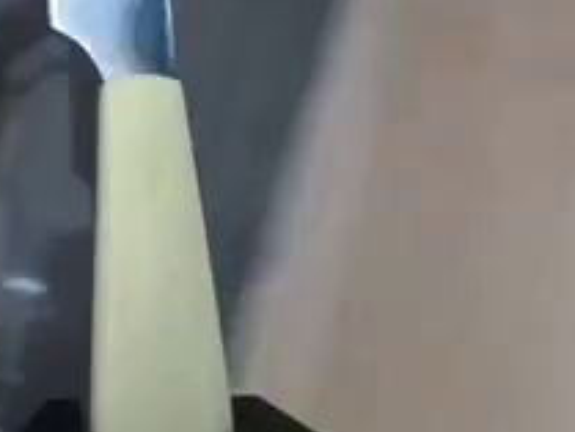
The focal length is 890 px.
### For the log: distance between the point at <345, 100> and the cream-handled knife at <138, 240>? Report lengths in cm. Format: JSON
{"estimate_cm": 10.6}

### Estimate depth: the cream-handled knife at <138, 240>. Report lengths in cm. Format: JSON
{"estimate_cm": 10.0}

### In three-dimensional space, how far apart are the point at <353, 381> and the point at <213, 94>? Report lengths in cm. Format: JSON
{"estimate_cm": 6.7}

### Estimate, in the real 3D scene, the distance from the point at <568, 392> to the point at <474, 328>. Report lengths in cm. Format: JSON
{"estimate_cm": 2.3}

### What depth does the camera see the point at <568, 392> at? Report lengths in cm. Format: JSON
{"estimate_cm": 20.1}

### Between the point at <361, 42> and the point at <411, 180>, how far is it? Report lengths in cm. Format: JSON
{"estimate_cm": 3.1}

